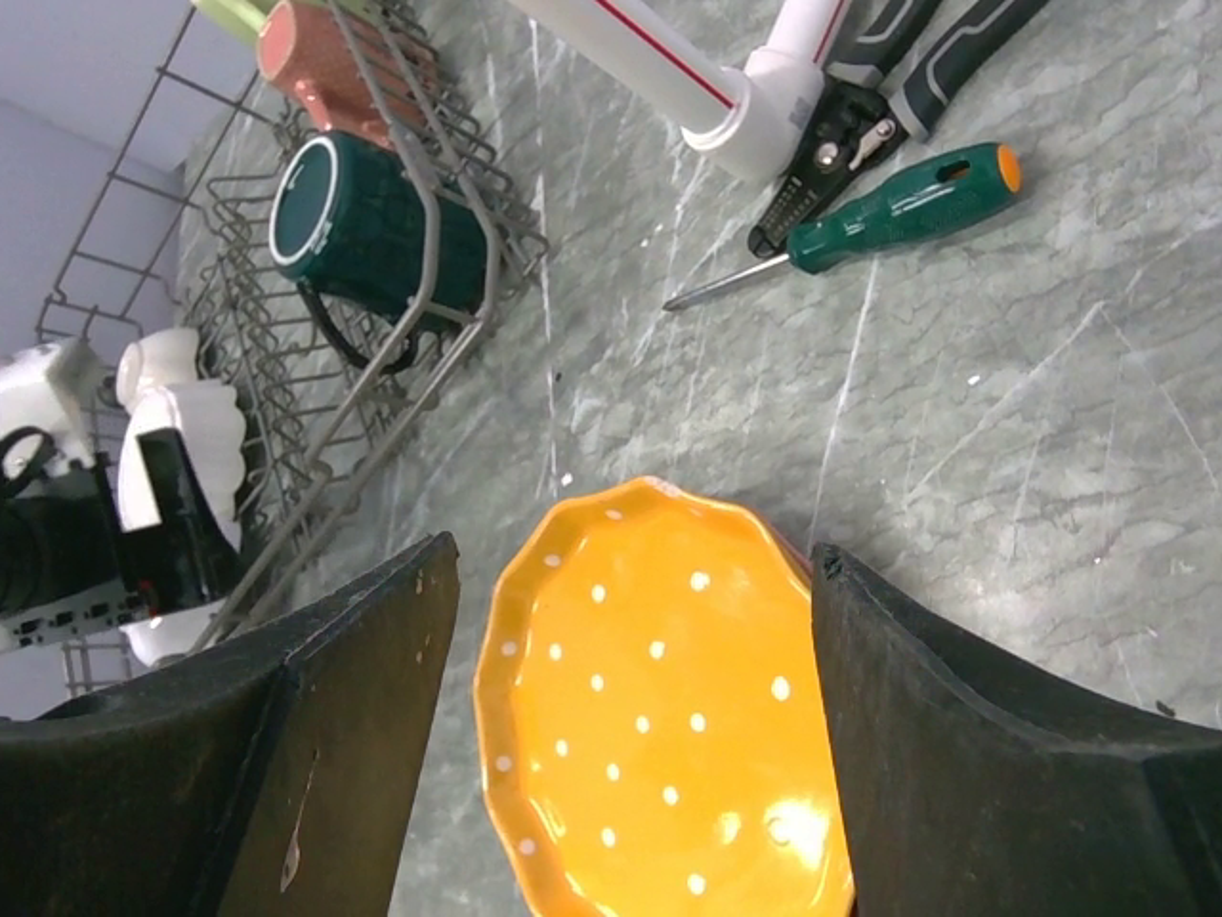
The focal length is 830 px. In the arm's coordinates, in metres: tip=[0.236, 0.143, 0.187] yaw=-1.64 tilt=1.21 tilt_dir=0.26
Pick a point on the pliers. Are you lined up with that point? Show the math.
Pliers: pixel (867, 115)
Spot straight below the gripper: (986, 595)
Error right in the image: about -0.025 m
Error up in the image: about 0.188 m
Image right, in the arm's axes = (cos(yaw), sin(yaw)) = (cos(-1.64), sin(-1.64)) = (-0.069, -0.998)
Image up, in the arm's axes = (-sin(yaw), cos(yaw)) = (0.998, -0.069)
Move = error right * image right + error up * image up = -0.025 * (-0.069, -0.998) + 0.188 * (0.998, -0.069) = (0.189, 0.012) m
New position = tip + move = (0.236, 0.143) + (0.189, 0.012) = (0.425, 0.155) m
Length of the move = sqrt(0.189^2 + 0.012^2) = 0.189 m
Lined up (within 0.02 m)? 0.189 >= 0.02, so no
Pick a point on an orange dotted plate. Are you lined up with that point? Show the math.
Orange dotted plate: pixel (659, 782)
Spot straight below the gripper: (986, 595)
Error right in the image: about -0.122 m
Error up in the image: about -0.068 m
Image right, in the arm's axes = (cos(yaw), sin(yaw)) = (cos(-1.64), sin(-1.64)) = (-0.069, -0.998)
Image up, in the arm's axes = (-sin(yaw), cos(yaw)) = (0.998, -0.069)
Move = error right * image right + error up * image up = -0.122 * (-0.069, -0.998) + (-0.068) * (0.998, -0.069) = (-0.059, 0.126) m
New position = tip + move = (0.236, 0.143) + (-0.059, 0.126) = (0.177, 0.269) m
Length of the move = sqrt((-0.059)^2 + 0.126^2) = 0.139 m
Lined up (within 0.02 m)? 0.139 >= 0.02, so no
